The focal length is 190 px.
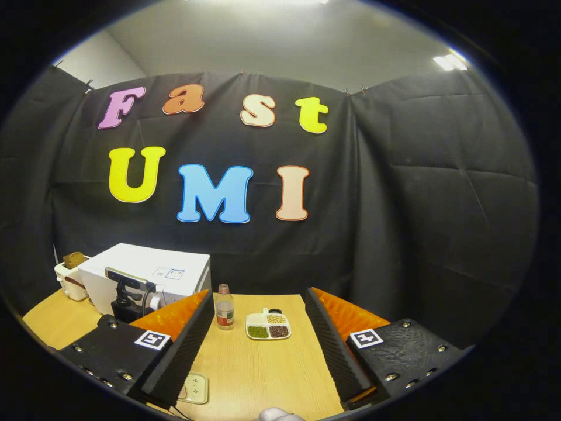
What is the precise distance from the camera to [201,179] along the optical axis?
2.566ft

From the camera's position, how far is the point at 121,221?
0.659m

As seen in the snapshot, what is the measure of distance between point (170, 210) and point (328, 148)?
870 mm

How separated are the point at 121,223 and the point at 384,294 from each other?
131.1 cm

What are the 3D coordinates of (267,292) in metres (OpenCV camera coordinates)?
(-0.054, 0.470, 0.865)

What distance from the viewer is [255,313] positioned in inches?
24.05

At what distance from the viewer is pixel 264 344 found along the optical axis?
0.445 meters

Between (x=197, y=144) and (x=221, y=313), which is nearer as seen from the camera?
(x=221, y=313)

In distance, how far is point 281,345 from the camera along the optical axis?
44.5 cm

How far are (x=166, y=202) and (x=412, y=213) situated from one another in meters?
1.079

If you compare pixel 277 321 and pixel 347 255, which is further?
pixel 347 255

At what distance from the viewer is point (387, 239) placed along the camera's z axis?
0.760 metres

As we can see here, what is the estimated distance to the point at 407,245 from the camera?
66.3 centimetres

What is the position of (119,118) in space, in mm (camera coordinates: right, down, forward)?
(-847, -590, 608)

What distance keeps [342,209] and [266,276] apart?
1.791 feet

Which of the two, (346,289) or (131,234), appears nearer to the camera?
(131,234)

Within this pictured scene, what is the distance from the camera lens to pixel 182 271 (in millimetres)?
474
